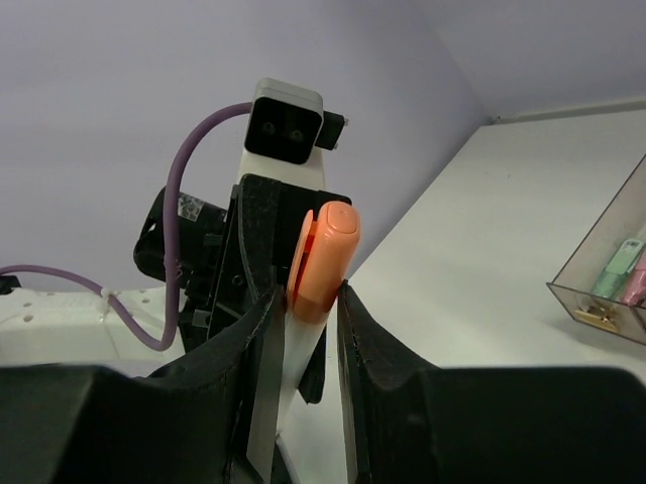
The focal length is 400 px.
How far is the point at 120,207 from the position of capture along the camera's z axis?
2.035 ft

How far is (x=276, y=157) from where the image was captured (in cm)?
24.9

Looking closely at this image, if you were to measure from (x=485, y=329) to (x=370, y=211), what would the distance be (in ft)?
1.22

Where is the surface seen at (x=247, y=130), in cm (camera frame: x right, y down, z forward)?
(-4.6, -6.8, 23.5)

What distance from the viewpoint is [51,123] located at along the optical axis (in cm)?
56.1

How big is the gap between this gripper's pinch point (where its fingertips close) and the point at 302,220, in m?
0.10

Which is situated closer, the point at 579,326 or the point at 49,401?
the point at 49,401

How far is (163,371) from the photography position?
7.6cm

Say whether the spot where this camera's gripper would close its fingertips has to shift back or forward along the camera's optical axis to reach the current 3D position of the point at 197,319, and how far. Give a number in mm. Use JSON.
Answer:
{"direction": "forward", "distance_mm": 89}

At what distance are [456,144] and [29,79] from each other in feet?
2.43

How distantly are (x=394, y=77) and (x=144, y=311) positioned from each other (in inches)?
24.70

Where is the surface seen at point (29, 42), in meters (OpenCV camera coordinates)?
(-0.397, -0.272, 0.531)

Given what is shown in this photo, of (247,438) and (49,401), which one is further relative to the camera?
(247,438)

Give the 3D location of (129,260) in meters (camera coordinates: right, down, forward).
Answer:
(-0.315, 0.025, 0.641)

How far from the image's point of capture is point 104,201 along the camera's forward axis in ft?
2.00

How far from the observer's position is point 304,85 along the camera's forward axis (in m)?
0.70

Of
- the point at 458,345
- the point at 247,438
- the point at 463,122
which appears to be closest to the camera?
the point at 247,438

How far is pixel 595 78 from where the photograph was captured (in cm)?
61.4

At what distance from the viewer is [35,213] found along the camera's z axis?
57.7cm

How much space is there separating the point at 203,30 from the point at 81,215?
0.34m

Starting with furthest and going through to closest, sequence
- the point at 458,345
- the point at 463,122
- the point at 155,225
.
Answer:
the point at 463,122 → the point at 458,345 → the point at 155,225

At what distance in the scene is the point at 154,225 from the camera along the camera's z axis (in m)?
0.29

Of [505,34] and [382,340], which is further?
[505,34]

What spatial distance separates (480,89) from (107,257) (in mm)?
763

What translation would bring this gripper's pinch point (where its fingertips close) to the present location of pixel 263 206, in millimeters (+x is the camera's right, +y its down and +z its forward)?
(-29, -41, 73)

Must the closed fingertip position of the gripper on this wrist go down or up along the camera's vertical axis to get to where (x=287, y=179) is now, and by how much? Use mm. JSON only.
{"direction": "up", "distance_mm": 59}

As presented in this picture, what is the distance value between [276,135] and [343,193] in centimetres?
53.4
